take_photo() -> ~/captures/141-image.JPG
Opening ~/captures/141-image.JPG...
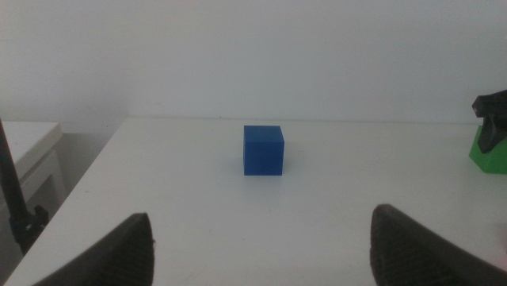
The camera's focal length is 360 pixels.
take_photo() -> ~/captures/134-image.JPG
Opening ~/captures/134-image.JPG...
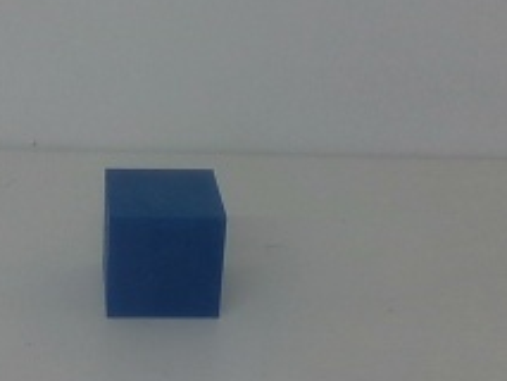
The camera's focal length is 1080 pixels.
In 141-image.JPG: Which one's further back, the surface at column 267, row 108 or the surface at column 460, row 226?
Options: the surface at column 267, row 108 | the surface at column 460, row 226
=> the surface at column 267, row 108
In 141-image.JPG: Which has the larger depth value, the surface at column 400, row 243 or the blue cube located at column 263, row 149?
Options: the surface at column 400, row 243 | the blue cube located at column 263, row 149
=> the blue cube located at column 263, row 149
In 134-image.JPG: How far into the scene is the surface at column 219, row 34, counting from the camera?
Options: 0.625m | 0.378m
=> 0.625m
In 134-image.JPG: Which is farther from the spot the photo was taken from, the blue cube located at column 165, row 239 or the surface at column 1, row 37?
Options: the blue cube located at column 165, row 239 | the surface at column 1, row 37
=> the surface at column 1, row 37
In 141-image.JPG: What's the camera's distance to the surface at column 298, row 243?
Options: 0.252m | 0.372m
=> 0.372m
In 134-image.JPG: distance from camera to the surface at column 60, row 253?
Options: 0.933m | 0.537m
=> 0.537m
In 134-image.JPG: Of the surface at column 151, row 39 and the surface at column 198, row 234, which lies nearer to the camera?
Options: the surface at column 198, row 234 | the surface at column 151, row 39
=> the surface at column 198, row 234
